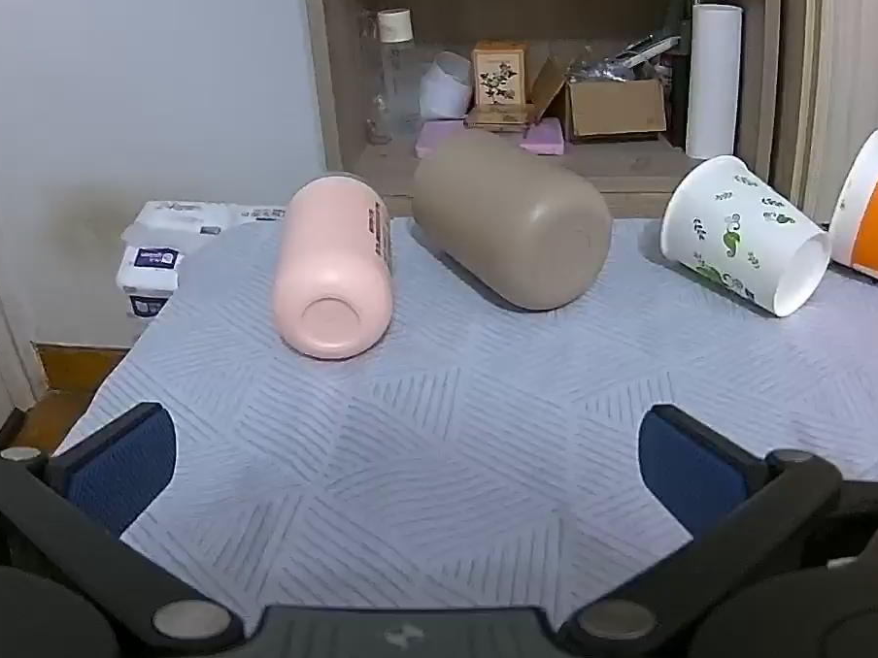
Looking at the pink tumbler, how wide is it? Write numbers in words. five centimetres
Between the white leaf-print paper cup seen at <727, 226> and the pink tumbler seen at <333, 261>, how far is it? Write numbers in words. twenty-one centimetres
